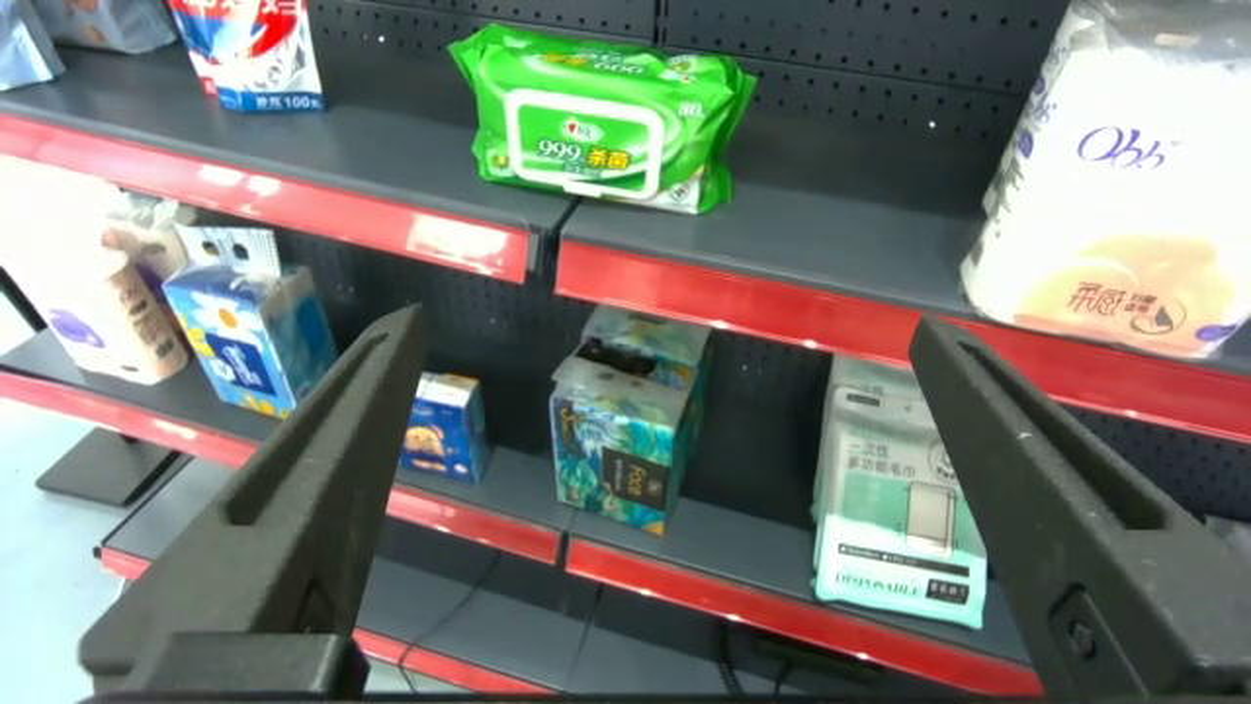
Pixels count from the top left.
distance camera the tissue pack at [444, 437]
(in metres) 0.691 metres
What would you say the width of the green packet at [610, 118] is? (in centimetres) 11.0 centimetres
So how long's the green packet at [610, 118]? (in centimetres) 18.0 centimetres
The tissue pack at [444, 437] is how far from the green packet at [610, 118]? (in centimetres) 40.0 centimetres
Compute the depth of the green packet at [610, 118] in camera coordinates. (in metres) 0.437 metres
